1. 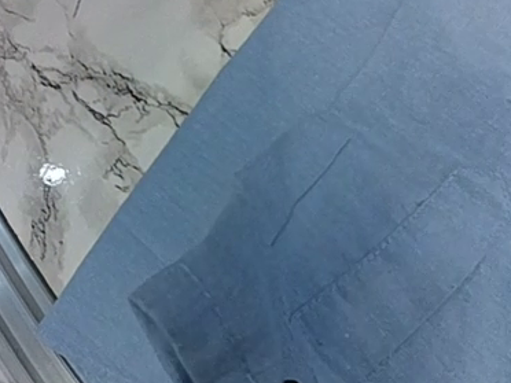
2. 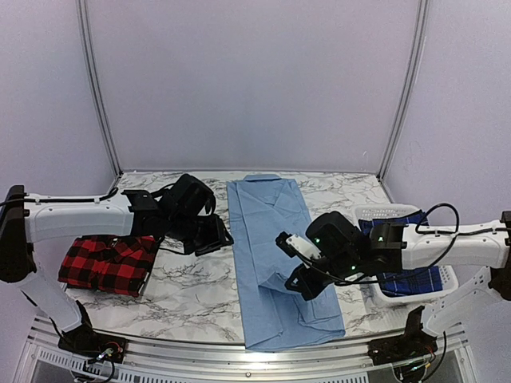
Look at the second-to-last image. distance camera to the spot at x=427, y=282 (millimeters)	173
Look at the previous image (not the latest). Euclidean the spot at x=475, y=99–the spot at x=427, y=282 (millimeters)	76
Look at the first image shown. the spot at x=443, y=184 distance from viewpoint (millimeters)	176
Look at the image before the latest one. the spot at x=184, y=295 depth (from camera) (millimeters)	209
